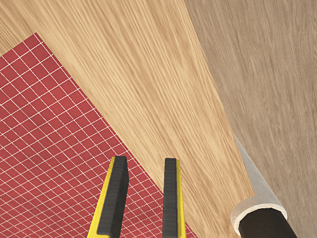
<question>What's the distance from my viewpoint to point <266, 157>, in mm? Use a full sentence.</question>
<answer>The distance from the camera to point <266, 157> is 1349mm.</answer>
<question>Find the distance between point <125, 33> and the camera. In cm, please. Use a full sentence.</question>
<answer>The distance between the lens and point <125, 33> is 23.9cm.</answer>
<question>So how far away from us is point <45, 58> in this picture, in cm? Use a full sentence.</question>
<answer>Measured from the camera, point <45, 58> is 24.6cm away.</answer>
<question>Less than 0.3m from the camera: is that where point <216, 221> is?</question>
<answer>No.</answer>
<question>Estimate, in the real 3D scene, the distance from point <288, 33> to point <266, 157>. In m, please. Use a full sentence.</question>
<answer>The 3D distance between point <288, 33> and point <266, 157> comes to 0.709m.</answer>
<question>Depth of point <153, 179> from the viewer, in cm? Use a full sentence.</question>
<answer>Along the camera's viewing axis, point <153, 179> is 33.9cm out.</answer>
